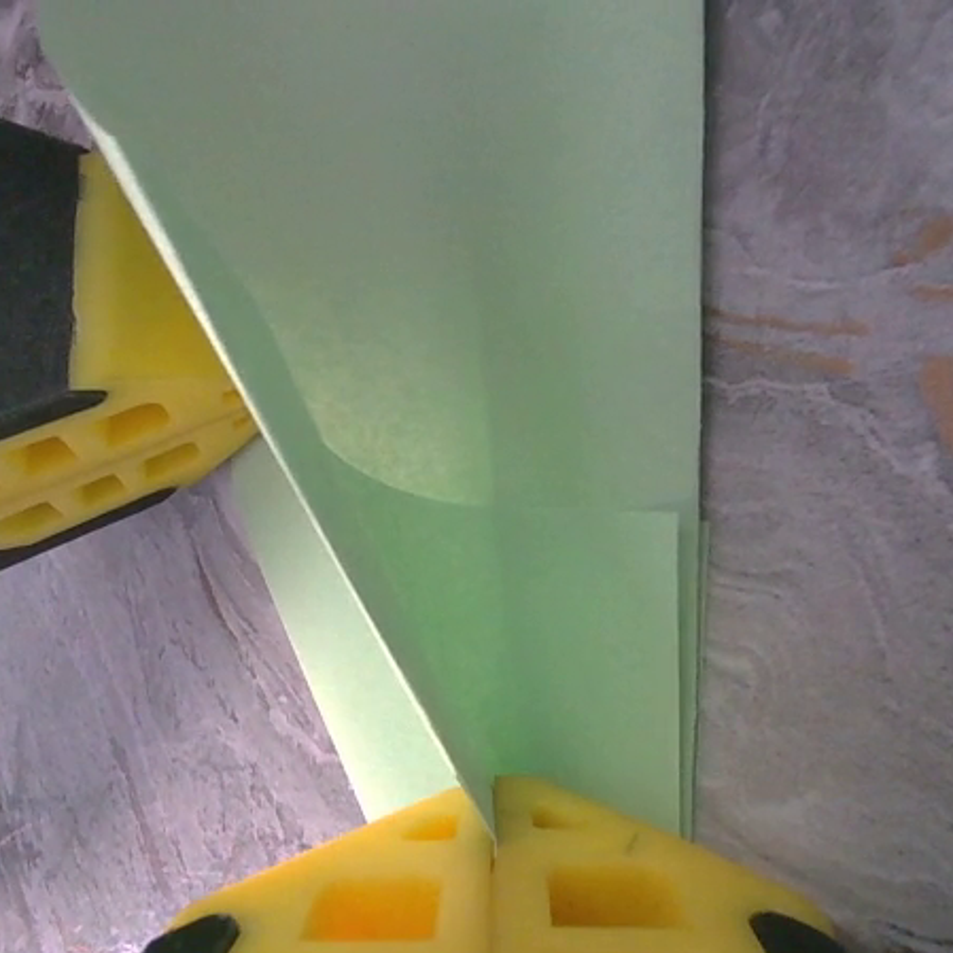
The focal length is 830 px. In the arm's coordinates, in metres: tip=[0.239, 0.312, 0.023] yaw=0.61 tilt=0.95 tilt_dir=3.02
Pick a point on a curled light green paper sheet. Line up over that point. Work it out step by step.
Curled light green paper sheet: at (423, 211)
Spot straight below the gripper: (538, 813)
Offset right in the picture ~ -0.001 m
Offset up in the picture ~ 0.072 m
Picture right, in the arm's axes = (cos(yaw), sin(yaw)) = (cos(0.61), sin(0.61)) = (0.820, 0.573)
Picture up, in the arm's axes = (-sin(yaw), cos(yaw)) = (-0.573, 0.820)
Move = offset right * picture right + offset up * picture up = -0.001 * (0.820, 0.573) + 0.072 * (-0.573, 0.820) = (-0.042, 0.058) m
New position = tip + move = (0.239, 0.312) + (-0.042, 0.058) = (0.197, 0.370) m
Distance to move = sqrt((-0.042)**2 + 0.058**2) = 0.072 m
Lined up already (within 0.02 m)? 0.072 >= 0.02, so no
